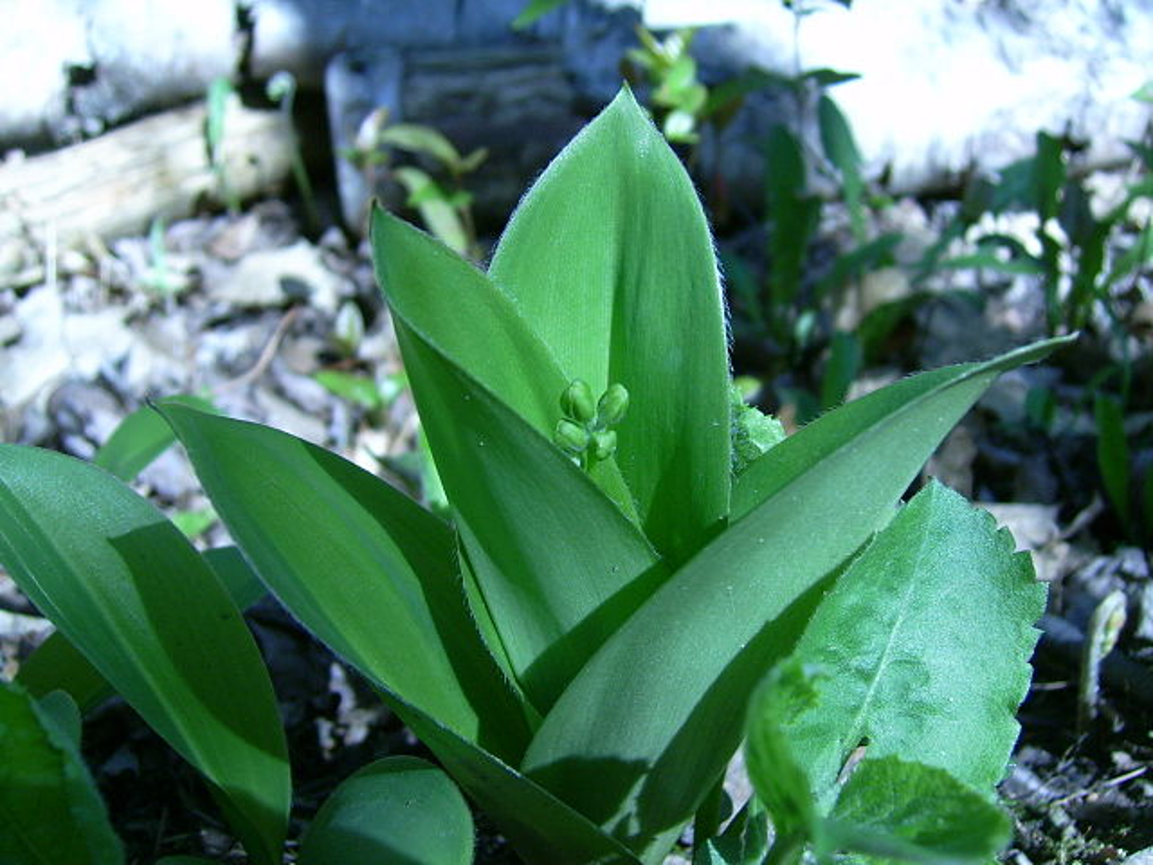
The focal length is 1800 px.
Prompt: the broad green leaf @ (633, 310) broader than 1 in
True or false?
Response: true

